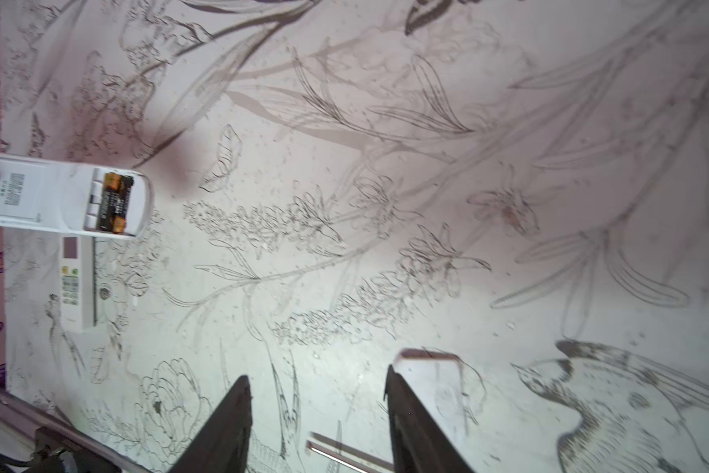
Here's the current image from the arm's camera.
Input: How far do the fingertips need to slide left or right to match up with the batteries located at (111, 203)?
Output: Best guess: 16.2cm left.
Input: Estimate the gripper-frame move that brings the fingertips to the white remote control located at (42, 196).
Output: Travel 21.5cm left, 1.6cm up and 14.6cm forward.
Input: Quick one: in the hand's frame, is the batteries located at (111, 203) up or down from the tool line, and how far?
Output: It's 1.1cm up.
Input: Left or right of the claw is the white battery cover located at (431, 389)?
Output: Right, judging by the image.
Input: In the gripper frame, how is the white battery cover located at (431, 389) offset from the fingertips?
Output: It's 7.8cm right, 8.0cm down and 5.6cm forward in the gripper's frame.
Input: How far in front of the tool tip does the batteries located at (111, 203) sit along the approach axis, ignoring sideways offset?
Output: Estimated 14.6cm.
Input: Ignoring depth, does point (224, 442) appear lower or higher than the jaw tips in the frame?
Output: Point (224, 442) is lower in the frame.
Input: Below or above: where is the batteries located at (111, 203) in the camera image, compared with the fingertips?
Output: In the camera image, the batteries located at (111, 203) is above the fingertips.
